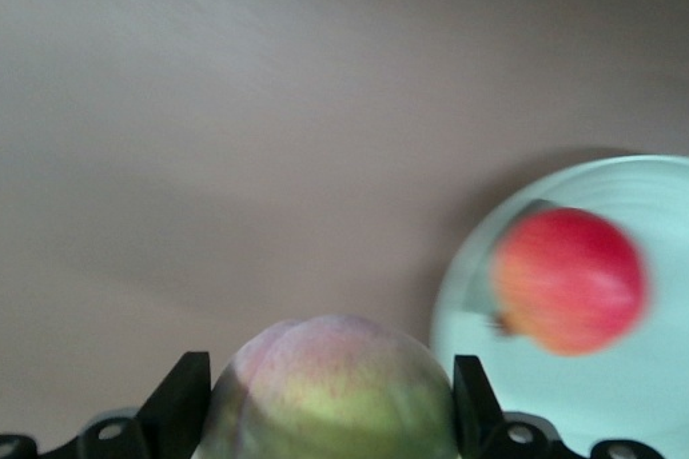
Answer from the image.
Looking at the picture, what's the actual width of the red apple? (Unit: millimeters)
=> 80
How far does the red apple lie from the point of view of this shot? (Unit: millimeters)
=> 259
